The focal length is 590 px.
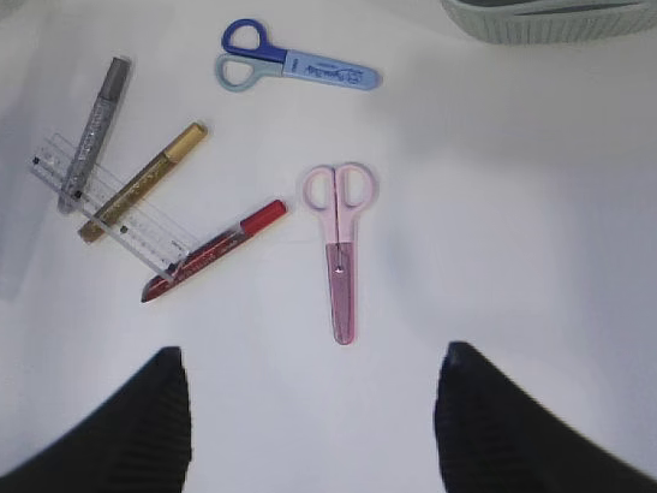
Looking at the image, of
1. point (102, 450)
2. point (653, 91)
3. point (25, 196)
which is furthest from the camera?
point (25, 196)

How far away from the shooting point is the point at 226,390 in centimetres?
43.3

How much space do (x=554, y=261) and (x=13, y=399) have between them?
0.437 m

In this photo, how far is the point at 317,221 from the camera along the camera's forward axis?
414 millimetres

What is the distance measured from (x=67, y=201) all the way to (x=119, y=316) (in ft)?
0.330

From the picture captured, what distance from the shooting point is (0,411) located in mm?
496

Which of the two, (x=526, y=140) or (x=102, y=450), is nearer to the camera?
(x=102, y=450)

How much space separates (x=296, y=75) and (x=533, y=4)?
0.177 meters

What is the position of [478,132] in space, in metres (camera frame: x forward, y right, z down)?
(0.382, 0.097, -0.073)

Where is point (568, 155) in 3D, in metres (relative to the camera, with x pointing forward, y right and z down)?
(0.366, 0.147, -0.056)

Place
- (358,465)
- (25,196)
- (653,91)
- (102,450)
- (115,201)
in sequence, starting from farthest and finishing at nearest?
(25,196)
(115,201)
(358,465)
(653,91)
(102,450)

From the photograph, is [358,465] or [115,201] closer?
[358,465]

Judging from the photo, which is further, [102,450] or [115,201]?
[115,201]

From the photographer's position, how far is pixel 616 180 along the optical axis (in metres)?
0.358

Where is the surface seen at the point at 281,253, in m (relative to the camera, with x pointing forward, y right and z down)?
(0.422, -0.034, 0.005)

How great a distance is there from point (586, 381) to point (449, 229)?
122 mm

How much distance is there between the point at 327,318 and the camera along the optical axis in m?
0.410

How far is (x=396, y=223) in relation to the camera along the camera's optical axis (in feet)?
1.302

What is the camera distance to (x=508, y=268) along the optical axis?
0.375m

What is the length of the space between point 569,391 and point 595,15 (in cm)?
21.4

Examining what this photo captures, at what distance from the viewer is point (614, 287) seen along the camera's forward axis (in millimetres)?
357

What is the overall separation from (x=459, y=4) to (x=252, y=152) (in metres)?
0.187

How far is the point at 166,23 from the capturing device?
17.91 inches
